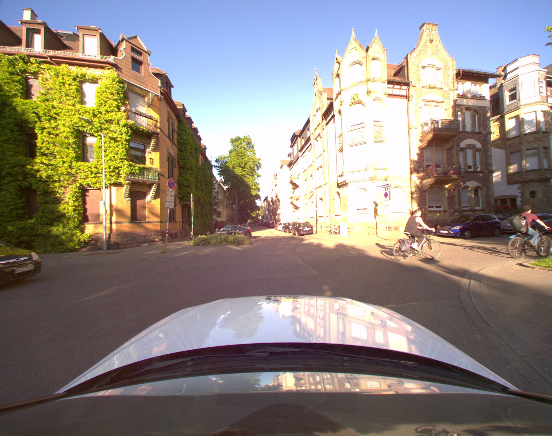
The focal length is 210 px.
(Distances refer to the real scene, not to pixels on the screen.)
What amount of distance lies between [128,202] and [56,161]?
4.20 meters

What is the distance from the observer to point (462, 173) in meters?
16.5

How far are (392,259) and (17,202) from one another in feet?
64.0

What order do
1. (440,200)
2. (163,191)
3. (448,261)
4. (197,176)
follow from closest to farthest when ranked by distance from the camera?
(448,261) < (163,191) < (440,200) < (197,176)

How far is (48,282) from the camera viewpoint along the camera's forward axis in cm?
570

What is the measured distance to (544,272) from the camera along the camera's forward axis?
16.5 feet

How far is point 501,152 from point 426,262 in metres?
26.0

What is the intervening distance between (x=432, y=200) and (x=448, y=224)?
13.2ft

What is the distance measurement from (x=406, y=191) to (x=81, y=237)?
2306 centimetres

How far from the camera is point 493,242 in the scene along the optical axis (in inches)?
424

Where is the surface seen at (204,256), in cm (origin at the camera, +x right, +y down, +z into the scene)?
(-347, 180, 958)

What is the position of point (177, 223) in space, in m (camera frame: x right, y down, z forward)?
(-9.28, 0.63, 18.70)

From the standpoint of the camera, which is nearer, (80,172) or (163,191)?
(80,172)

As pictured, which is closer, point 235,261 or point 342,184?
point 235,261

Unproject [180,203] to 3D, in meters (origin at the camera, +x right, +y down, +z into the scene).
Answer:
(-9.25, -1.23, 19.27)

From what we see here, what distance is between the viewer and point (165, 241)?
15.6 metres

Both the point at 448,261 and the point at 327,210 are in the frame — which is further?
the point at 327,210

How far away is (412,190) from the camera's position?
17052mm

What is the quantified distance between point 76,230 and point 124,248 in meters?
2.60

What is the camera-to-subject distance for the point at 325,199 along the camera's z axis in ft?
72.3

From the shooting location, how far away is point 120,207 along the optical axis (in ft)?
43.1

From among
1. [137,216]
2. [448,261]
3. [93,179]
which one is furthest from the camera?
[137,216]

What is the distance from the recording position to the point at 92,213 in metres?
12.9
